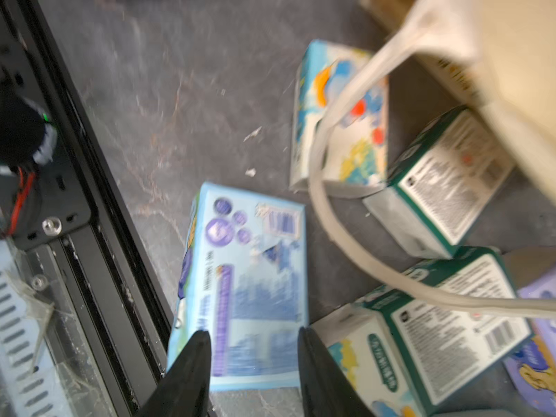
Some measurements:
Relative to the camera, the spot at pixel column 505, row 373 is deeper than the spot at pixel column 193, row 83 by 4.3 centimeters.
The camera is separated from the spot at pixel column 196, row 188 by 24.9 centimeters.
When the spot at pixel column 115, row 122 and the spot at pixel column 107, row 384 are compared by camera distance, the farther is the spot at pixel column 115, row 122.
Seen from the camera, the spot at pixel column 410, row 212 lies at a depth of 24.4 centimeters.
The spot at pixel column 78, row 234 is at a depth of 21.1 centimeters.
